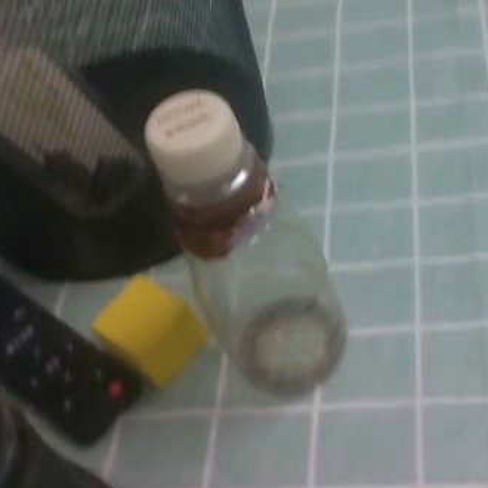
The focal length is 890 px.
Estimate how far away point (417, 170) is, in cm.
50.0
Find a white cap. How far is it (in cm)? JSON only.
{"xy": [192, 130], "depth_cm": 31.7}
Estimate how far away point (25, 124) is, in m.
0.39
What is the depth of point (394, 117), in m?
0.53
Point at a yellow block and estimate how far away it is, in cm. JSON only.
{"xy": [150, 327], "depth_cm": 42.0}
